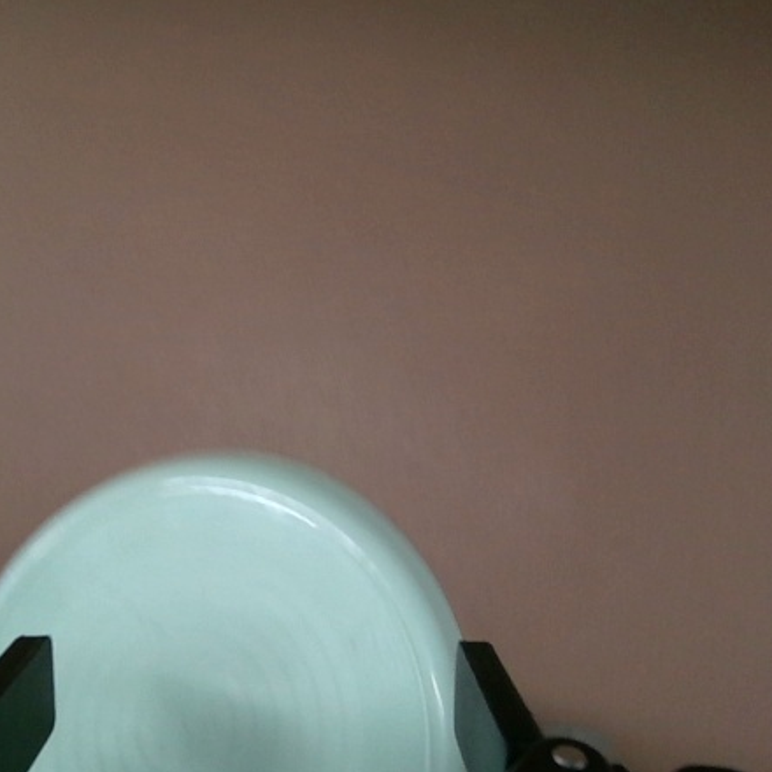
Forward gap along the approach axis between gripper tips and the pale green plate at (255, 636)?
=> The approach depth from the fingertips to the pale green plate at (255, 636) is about 1.9 in.
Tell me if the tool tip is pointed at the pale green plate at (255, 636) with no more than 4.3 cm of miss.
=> yep
